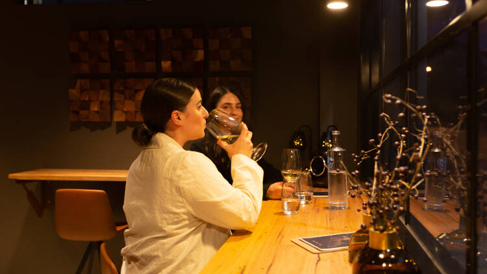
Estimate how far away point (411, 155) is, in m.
0.784
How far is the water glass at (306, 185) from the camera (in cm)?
194.4
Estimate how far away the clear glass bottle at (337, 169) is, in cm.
170.6
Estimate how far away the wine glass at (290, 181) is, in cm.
176.7
